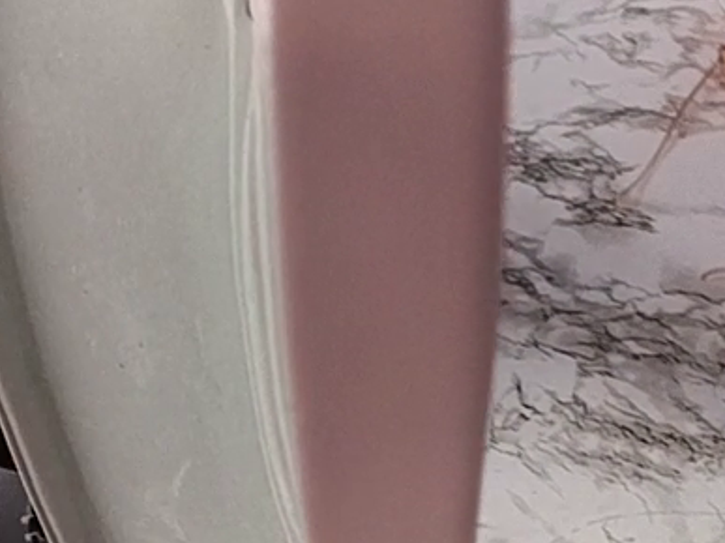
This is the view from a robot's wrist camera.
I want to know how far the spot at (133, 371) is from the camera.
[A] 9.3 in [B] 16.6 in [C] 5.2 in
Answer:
C
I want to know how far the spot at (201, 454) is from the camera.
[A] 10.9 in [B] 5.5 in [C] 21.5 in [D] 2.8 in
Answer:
B
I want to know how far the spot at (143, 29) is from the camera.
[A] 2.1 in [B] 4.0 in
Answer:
B
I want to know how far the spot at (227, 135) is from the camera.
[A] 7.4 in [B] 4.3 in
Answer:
B
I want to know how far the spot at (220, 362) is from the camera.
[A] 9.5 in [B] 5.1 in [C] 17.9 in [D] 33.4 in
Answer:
B
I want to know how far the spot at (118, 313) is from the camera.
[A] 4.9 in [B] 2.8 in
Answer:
A
